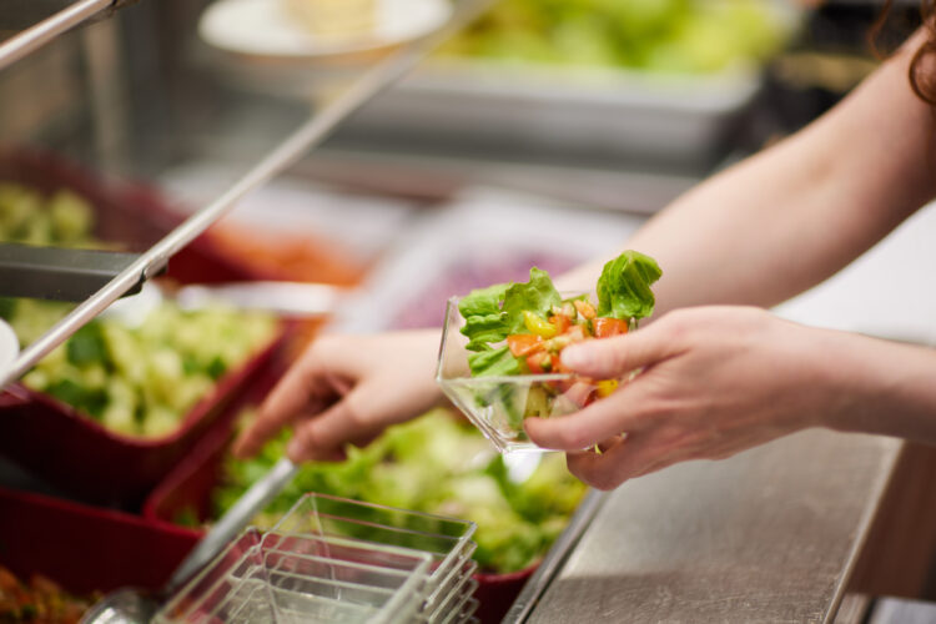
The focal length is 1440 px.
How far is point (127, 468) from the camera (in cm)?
99.6
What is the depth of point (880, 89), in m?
0.922
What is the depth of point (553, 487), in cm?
102.6
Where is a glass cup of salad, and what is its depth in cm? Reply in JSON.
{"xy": [533, 346], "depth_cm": 71.7}
